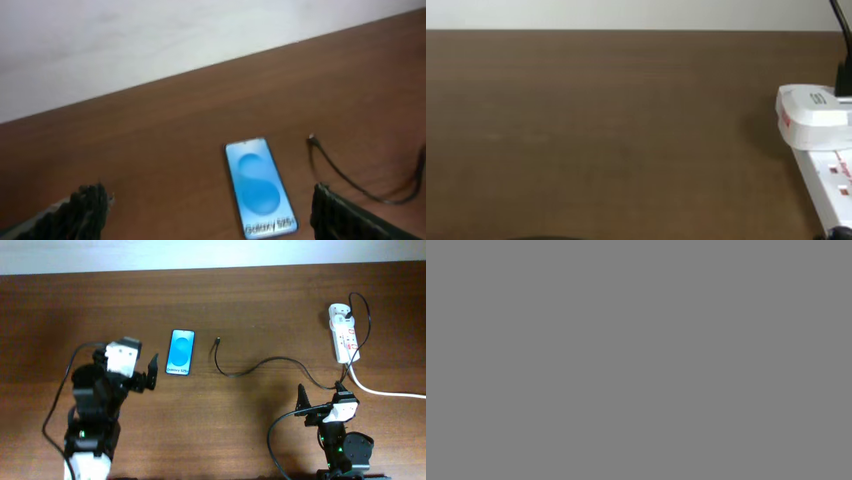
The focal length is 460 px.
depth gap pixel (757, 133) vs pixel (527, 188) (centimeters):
6.5
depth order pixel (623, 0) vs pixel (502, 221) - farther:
pixel (623, 0)
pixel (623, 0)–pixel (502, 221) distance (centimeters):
36.4
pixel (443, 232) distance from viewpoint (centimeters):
32.2
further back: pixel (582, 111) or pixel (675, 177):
pixel (582, 111)
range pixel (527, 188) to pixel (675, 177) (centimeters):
11.9
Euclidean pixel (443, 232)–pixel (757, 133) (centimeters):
27.5
